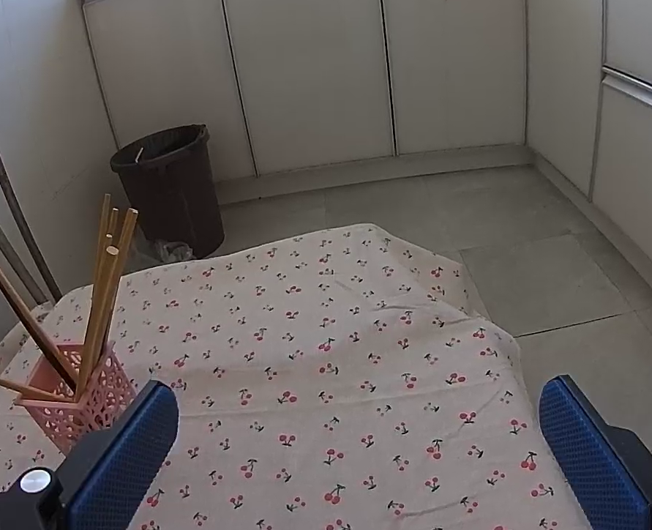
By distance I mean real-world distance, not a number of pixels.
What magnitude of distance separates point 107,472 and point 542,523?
30.0 cm

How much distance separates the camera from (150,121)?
117.2 cm

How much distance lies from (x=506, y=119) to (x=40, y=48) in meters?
1.265

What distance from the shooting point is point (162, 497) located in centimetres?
32.2

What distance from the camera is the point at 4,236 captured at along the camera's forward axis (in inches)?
22.60

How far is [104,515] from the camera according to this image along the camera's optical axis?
6.9cm

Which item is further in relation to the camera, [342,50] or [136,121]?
[136,121]

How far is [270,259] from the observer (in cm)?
57.9

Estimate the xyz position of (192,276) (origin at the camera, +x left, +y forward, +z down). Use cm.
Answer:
(17.5, 57.4, 1.5)

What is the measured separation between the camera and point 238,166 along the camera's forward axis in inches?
50.06

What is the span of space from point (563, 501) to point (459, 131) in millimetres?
1132

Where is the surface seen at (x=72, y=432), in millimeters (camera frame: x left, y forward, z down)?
(208, 307, 135)

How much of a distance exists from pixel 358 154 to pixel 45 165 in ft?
2.750

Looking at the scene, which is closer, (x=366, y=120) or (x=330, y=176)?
(x=366, y=120)

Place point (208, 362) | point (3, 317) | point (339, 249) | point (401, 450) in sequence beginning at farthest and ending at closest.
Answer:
point (3, 317) > point (339, 249) > point (208, 362) > point (401, 450)

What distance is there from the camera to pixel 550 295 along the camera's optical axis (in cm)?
82.0

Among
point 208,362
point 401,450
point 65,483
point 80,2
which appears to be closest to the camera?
point 65,483

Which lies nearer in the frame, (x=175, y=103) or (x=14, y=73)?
(x=14, y=73)

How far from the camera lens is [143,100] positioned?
1.136m

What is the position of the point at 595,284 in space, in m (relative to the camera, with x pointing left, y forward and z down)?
(-0.559, 0.821, 0.042)

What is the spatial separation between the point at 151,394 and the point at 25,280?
2.221 ft

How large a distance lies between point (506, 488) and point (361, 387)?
0.521ft

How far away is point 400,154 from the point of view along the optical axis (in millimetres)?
1270
